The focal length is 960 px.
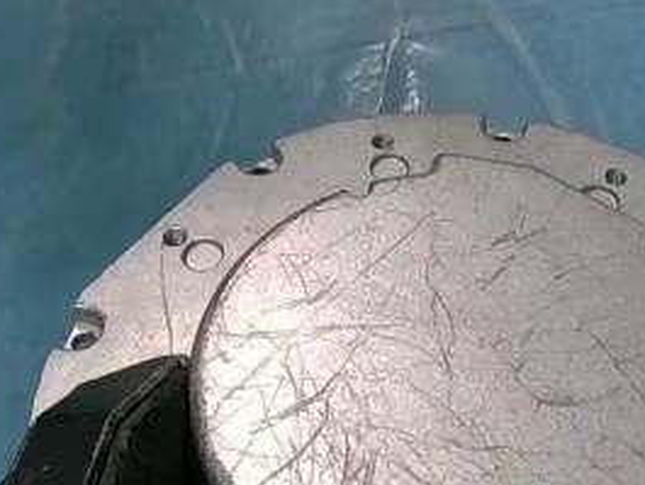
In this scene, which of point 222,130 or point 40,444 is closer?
point 40,444

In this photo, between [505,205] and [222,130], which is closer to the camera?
[505,205]

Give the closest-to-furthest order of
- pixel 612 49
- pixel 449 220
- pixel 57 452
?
pixel 57 452 < pixel 449 220 < pixel 612 49

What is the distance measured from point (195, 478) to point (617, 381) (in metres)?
0.043

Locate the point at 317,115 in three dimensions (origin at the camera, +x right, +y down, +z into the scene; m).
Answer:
(-0.001, -0.026, 0.204)

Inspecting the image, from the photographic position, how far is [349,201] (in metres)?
0.112

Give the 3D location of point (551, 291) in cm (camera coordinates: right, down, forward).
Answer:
(2.5, 0.5, 10.2)

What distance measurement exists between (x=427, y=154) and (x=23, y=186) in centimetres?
11.1

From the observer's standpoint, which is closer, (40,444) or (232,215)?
(40,444)

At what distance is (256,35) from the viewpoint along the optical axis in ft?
0.736

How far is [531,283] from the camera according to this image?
0.103 meters

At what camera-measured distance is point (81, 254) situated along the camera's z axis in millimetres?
189

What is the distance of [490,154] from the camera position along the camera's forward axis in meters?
0.123

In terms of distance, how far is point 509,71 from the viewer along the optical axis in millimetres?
203

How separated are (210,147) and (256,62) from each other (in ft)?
0.089

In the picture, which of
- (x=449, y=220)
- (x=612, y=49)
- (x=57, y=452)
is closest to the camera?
(x=57, y=452)

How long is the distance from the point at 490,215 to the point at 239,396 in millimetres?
36

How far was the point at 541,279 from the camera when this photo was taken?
0.103 m

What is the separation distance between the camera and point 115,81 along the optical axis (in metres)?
0.222

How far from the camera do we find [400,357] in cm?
9.8

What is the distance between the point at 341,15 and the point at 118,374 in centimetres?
14.6

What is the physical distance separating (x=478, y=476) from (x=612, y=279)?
2.9cm

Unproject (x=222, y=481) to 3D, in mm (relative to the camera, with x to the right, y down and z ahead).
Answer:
(-9, 23, 90)
